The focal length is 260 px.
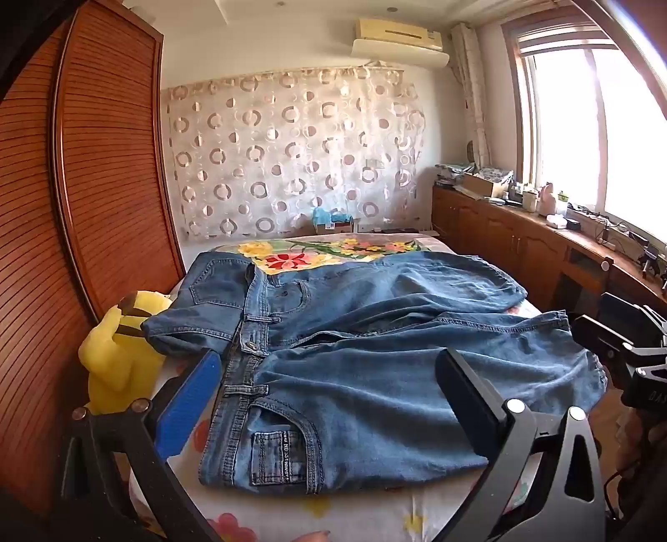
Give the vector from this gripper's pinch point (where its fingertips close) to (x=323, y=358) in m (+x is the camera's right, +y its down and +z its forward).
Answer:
(-0.004, 0.054, 0.162)

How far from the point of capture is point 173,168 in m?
1.65

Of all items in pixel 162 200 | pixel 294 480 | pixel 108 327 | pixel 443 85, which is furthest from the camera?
pixel 443 85

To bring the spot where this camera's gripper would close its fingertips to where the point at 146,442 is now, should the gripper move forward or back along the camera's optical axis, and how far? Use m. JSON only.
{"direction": "back", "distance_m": 0.084}

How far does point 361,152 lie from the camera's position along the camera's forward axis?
6.009ft

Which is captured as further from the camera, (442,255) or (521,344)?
(442,255)

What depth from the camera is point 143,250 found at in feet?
2.80

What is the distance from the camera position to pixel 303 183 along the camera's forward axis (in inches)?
74.99

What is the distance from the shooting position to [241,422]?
220mm

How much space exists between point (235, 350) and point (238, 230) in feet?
6.08

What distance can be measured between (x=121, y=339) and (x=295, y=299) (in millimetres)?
430

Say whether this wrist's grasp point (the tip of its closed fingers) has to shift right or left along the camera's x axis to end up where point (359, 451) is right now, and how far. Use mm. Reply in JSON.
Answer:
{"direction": "right", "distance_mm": 28}

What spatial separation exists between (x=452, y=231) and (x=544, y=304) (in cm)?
99.3

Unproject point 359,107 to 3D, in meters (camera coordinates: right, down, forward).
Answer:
(0.245, -1.340, 1.662)

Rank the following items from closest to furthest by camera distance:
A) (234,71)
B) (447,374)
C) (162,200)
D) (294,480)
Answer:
(447,374)
(294,480)
(162,200)
(234,71)

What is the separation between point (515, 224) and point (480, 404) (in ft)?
5.12

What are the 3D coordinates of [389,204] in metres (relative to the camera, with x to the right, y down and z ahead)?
(0.512, -0.632, 2.030)

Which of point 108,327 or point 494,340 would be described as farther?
point 108,327

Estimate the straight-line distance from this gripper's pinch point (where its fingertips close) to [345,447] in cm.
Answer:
13.1

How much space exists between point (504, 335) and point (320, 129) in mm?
1898

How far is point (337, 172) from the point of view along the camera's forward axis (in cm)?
189.9

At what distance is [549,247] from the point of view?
0.95 meters

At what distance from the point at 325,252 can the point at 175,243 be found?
0.77 m

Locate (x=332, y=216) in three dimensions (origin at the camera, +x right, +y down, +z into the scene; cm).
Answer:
(4.3, -51.1, 199.5)

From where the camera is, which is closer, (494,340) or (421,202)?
(494,340)

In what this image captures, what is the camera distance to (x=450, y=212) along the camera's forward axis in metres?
1.82

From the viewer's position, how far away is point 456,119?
1.74m
